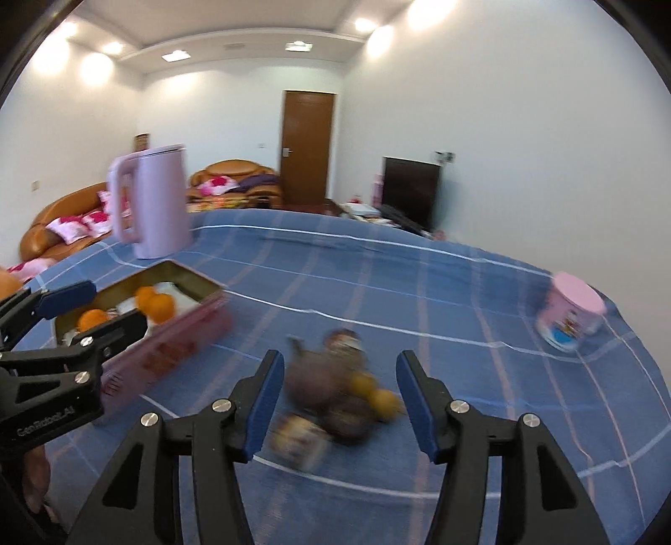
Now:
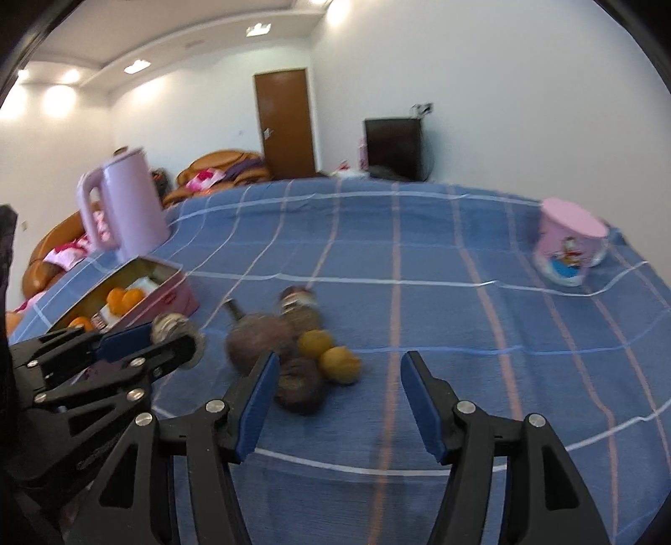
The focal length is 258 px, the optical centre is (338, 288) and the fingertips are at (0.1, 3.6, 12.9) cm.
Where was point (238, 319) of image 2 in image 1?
[300, 354]
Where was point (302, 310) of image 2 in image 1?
[354, 354]
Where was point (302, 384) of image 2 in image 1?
[353, 420]
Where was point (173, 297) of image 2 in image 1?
[213, 315]
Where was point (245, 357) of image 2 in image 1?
[307, 393]
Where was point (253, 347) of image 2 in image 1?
[315, 384]
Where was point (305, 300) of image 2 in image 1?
[353, 345]
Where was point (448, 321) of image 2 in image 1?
[467, 375]
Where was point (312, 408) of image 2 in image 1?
[360, 440]
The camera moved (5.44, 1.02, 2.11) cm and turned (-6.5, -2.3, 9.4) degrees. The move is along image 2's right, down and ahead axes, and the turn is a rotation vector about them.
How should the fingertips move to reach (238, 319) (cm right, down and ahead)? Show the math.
Match in image 1: (300, 354)
Lens distortion: small
Without the rotation = (300, 354) rotated by (6.5, 2.3, -9.4) degrees = (320, 328)
Parallax in x = 320 − 238 = 82 px
Pixels from centre = 320 − 338 = -18 px
Depth = (focal length × move right − pixels from centre × move ahead) / parallax = (258 × 5.44 − (-18) × 2.11) / 82 = (1403.52 − (-37.98)) / 82 = 1441.5 / 82 = 17.6 cm
Right of the camera ≈ -7.2 cm
Down from the camera ≈ 2.2 cm
Offset = (right, down, depth) − fingertips = (-7.2, 2.2, 17.6) − (0.1, 3.6, 12.9) = (-7.3, -1.4, 4.7) cm
Is that point where the fingertips would close? no
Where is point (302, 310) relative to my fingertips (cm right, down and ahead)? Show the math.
Match in image 1: (354, 354)
Lens distortion: small
Without the rotation = (354, 354) rotated by (6.5, 2.3, -9.4) degrees = (372, 320)
Parallax in x = 372 − 302 = 70 px
Pixels from centre = 372 − 338 = 34 px
Depth = (focal length × move right − pixels from centre × move ahead) / parallax = (258 × 5.44 − 34 × 2.11) / 70 = (1403.52 − 71.74) / 70 = 1331.78 / 70 = 19.0 cm
Right of the camera = (x − centre x) × depth / focal length = (302 − 338) × 19.0 / 258 = -2.7 cm
Down from the camera = (y − centre y) × depth / focal length = (310 − 288) × 19.0 / 258 = 1.6 cm
Offset = (right, down, depth) − fingertips = (-2.7, 1.6, 19.0) − (0.1, 3.6, 12.9) = (-2.8, -2.0, 6.1) cm
Is that point where the fingertips would close? no
